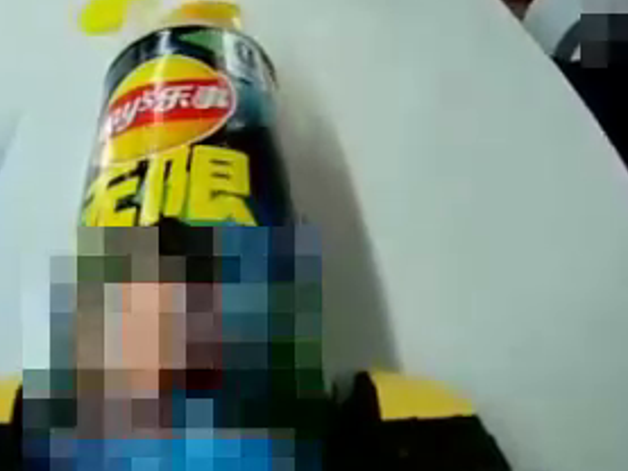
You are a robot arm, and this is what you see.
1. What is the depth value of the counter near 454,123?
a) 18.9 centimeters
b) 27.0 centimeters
a) 18.9 centimeters
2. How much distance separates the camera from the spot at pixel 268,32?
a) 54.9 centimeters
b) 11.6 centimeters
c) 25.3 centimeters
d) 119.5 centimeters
c) 25.3 centimeters
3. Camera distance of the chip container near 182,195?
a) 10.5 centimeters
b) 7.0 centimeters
a) 10.5 centimeters
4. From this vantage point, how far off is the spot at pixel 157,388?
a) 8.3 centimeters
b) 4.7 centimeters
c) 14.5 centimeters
a) 8.3 centimeters
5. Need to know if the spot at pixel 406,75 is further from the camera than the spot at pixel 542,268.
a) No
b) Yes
b) Yes
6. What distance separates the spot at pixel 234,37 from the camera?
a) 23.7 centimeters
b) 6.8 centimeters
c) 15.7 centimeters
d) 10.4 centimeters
c) 15.7 centimeters
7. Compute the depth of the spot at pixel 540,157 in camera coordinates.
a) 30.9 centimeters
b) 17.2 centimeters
b) 17.2 centimeters
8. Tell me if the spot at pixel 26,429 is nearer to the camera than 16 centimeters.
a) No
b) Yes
b) Yes
